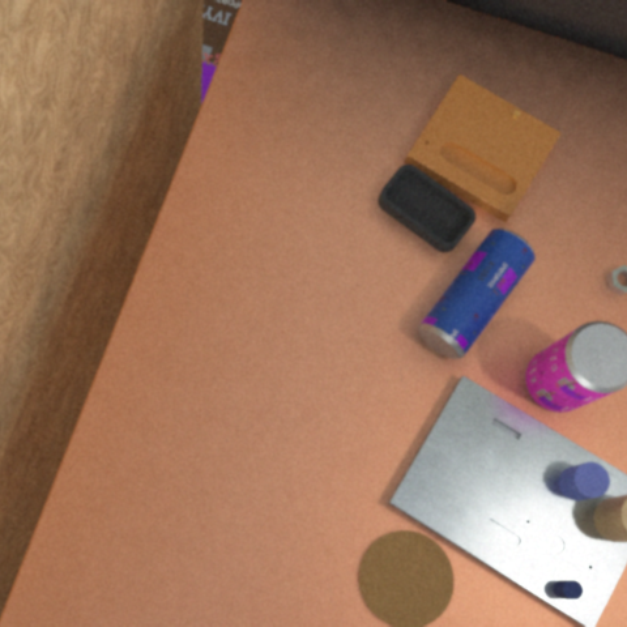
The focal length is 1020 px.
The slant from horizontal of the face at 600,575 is 0°.
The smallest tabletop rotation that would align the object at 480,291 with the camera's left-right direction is 53°.
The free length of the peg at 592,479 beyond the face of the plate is 4.3 centimeters.
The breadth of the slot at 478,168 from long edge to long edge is 2.3 centimeters.
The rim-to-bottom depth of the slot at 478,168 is 0.8 centimeters.
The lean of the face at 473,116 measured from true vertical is 90°.
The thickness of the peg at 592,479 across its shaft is 3.3 centimeters.
